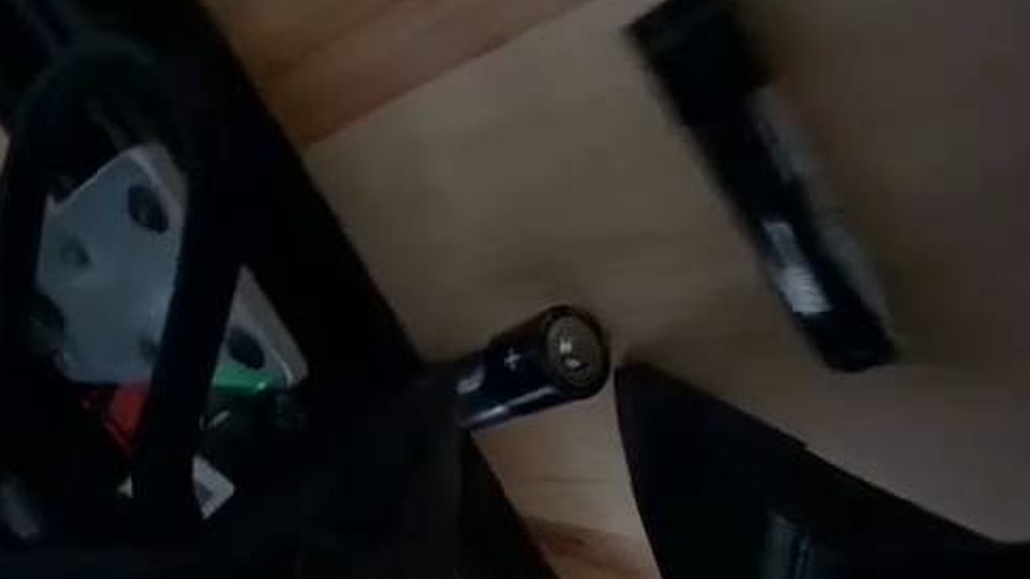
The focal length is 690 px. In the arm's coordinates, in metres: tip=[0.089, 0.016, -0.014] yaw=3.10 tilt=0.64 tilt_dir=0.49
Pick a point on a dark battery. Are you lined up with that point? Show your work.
Dark battery: at (522, 363)
Going straight down, the gripper lands at: (538, 395)
Gap right in the image ~ 0.000 m
Gap up in the image ~ 0.010 m
Image right, in the arm's axes = (cos(yaw), sin(yaw)) = (cos(3.10), sin(3.10)) = (-0.999, 0.042)
Image up, in the arm's axes = (-sin(yaw), cos(yaw)) = (-0.042, -0.999)
Move = gap right * image right + gap up * image up = 0.000 * (-0.999, 0.042) + 0.010 * (-0.042, -0.999) = (0.000, -0.010) m
Target = tip + move = (0.089, 0.016) + (0.000, -0.010) = (0.089, 0.006) m
Length of the move = sqrt(0.000**2 + (-0.010)**2) = 0.010 m
Lined up (within 0.02 m)? 0.010 < 0.02, so yes
